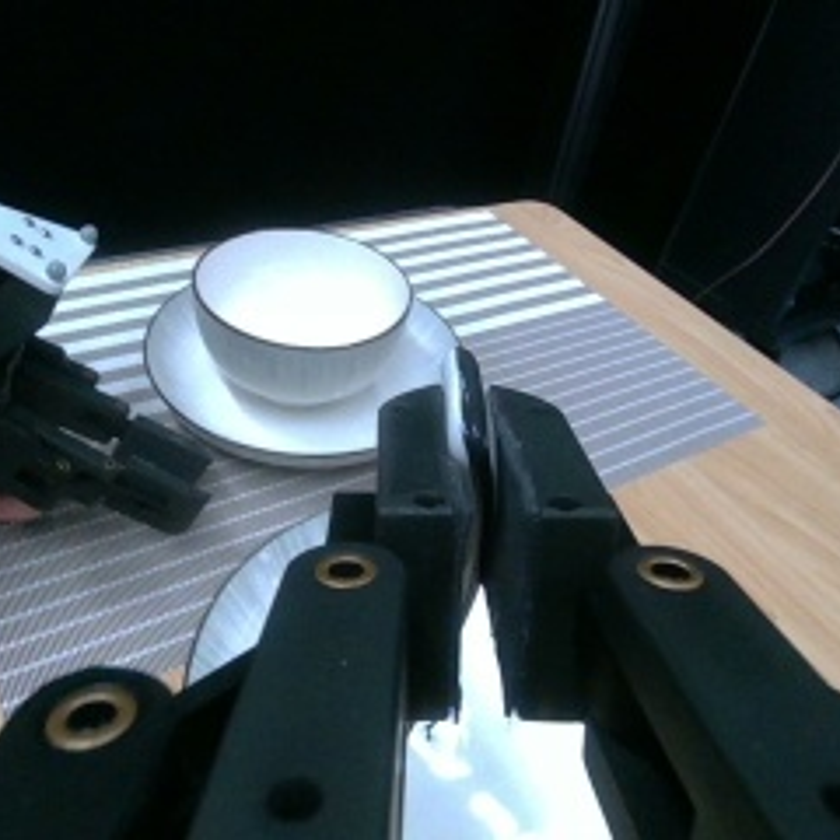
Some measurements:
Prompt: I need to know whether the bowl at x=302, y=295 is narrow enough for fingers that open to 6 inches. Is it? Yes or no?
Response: Yes

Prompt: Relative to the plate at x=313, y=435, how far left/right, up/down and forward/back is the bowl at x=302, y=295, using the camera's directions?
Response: Left by 0.4 inches; up by 3.2 inches; forward by 1.6 inches

